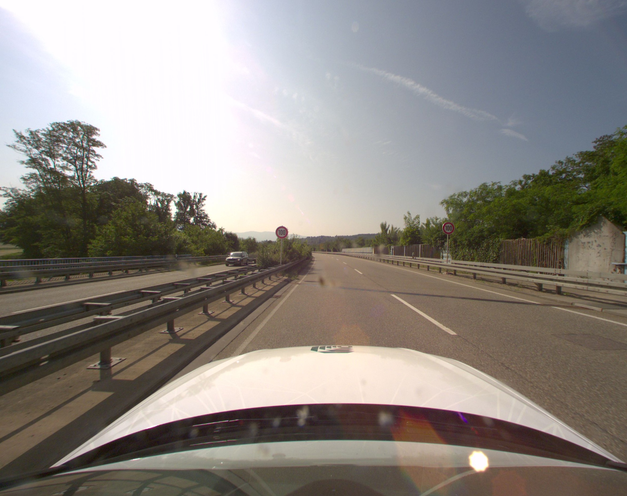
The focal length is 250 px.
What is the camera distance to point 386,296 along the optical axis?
8.47 metres

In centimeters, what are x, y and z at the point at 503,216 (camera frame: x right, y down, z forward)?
(1145, -186, 1461)

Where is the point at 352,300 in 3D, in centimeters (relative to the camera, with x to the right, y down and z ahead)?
(124, 164, 790)

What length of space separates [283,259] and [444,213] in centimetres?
1567

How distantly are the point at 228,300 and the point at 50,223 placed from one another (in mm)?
59378

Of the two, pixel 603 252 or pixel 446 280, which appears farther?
pixel 446 280

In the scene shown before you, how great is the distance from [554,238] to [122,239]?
2953cm

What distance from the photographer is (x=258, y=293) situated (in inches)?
357

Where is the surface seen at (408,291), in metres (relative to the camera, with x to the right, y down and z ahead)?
(3.60, 1.62, 9.36)

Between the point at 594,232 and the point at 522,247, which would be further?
the point at 522,247

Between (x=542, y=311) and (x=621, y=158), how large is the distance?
6771mm

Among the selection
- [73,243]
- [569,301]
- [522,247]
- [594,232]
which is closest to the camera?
[569,301]

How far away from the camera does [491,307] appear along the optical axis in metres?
6.54

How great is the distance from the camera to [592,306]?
5.99 metres

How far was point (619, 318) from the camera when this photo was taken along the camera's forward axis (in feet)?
16.8

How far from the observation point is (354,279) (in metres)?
13.7

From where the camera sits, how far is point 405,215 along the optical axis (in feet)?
102

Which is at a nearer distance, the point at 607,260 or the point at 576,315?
the point at 576,315

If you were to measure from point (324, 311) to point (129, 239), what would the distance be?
27.6 m

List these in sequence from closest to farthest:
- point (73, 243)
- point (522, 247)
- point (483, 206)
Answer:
point (522, 247) < point (483, 206) < point (73, 243)

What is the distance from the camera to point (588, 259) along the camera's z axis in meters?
9.30

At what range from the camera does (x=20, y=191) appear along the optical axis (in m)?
64.6

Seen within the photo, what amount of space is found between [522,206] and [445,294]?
36.3ft
